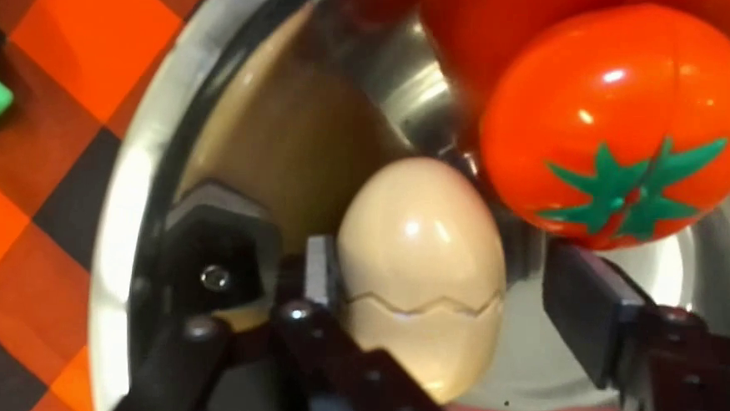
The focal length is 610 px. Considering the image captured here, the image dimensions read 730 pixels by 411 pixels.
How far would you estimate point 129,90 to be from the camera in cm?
18.3

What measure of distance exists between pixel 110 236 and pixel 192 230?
0.58 inches

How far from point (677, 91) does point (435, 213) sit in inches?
2.10

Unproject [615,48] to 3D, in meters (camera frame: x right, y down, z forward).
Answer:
(0.049, -0.031, 0.125)

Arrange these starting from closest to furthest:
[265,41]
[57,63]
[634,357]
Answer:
[265,41], [634,357], [57,63]

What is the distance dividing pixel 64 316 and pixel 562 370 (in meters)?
0.156

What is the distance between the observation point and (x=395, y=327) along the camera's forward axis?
0.140 m

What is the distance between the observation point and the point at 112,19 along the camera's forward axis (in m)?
0.180

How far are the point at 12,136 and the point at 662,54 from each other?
0.181m

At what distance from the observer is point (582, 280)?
15.1 cm

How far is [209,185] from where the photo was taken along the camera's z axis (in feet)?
0.375

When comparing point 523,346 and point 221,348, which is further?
point 523,346

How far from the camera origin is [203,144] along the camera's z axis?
0.356 ft

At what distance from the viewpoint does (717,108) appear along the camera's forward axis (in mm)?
124

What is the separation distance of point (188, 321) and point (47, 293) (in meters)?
0.105

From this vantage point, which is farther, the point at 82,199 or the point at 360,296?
the point at 82,199

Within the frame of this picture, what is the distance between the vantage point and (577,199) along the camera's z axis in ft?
0.445

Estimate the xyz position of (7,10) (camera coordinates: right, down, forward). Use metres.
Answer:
(-0.110, -0.060, 0.181)

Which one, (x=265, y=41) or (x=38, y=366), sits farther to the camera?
(x=38, y=366)

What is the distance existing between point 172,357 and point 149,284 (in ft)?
0.048

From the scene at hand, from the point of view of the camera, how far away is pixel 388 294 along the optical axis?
140mm

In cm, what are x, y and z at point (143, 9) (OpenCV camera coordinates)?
(-6.6, -5.8, 17.9)

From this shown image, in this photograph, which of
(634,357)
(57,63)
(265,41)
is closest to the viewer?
(265,41)
